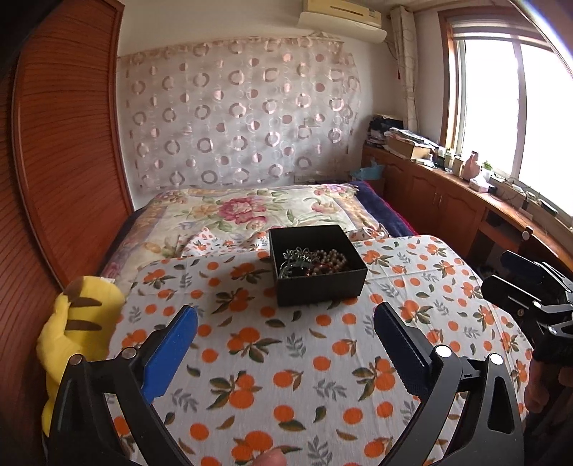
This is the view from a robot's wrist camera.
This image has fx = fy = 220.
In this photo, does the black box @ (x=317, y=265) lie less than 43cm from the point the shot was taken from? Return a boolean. true
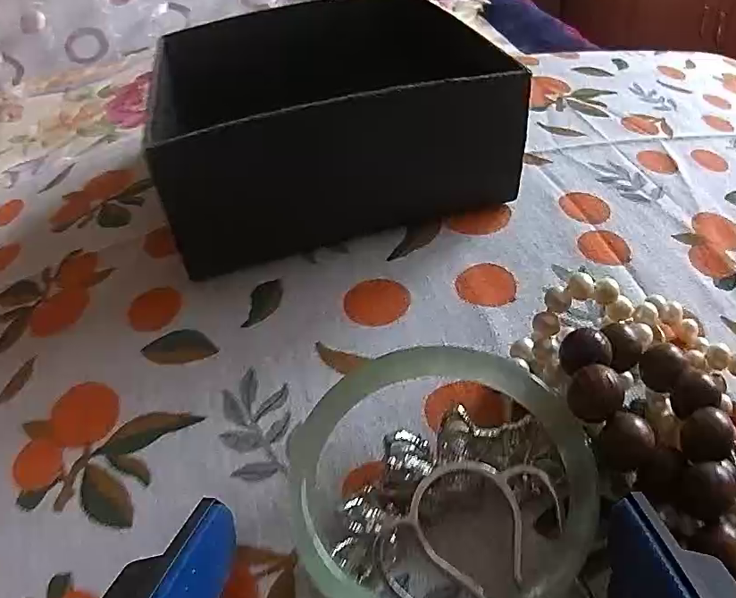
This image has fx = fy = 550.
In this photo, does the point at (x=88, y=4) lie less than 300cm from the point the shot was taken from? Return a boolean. true
